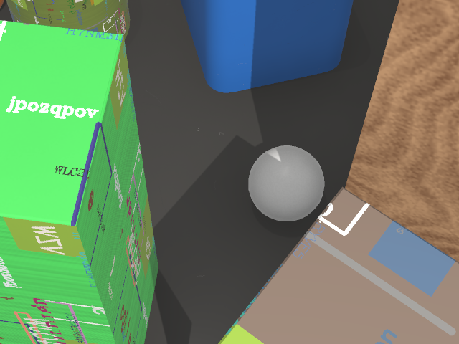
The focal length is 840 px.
Given the point at (x=275, y=335) and the ball at (x=286, y=183), return the one farther from the camera.
Answer:
the ball at (x=286, y=183)
Given the point at (x=84, y=25) and the point at (x=8, y=34), return the one farther from the camera.
Answer:
the point at (x=84, y=25)
Given the point at (x=72, y=316) and the point at (x=366, y=120), return the one farther from the camera.
Answer:
the point at (x=72, y=316)
Tell me how far it is between the point at (x=289, y=19) and the ball at (x=286, y=183).
Answer:
about 9.2 cm
